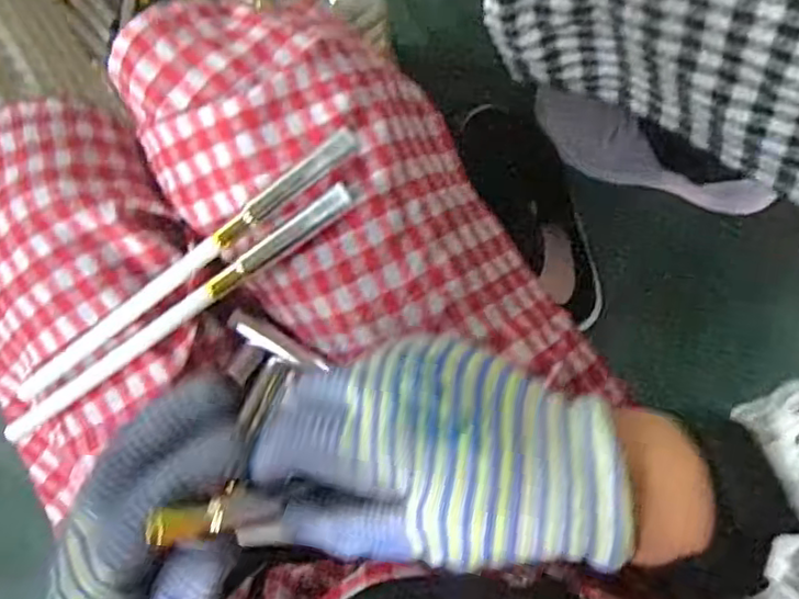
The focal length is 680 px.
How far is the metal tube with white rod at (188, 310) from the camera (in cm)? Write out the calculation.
Edges: (10, 440), (350, 192)
True span: about 22.1 cm
Apparent span = sqrt((350 - 10)^2 + (440 - 192)^2) = 421 px
Distance from the camera = focal length * true span / apparent span = 680 * 22.1 / 421 = 35.7 cm
